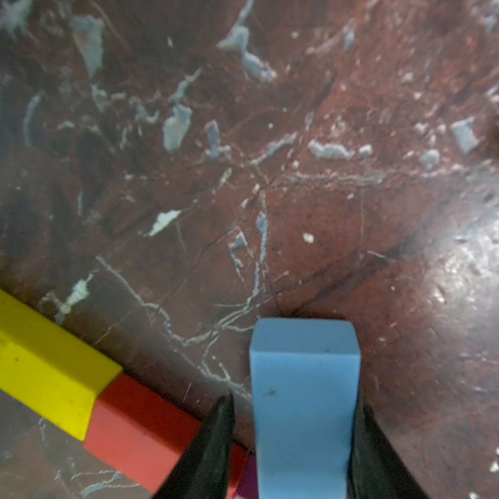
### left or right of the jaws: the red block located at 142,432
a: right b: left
b

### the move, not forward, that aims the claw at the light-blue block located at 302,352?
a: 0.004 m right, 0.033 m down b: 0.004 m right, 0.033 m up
b

